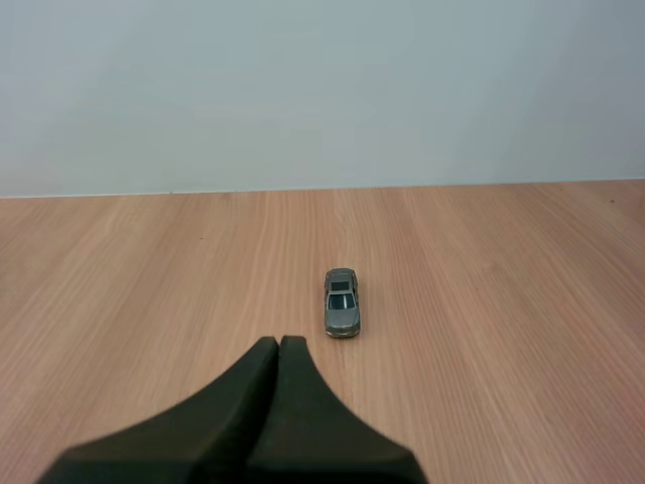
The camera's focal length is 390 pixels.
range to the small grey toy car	30.1 centimetres.
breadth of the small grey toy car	2.5 centimetres.
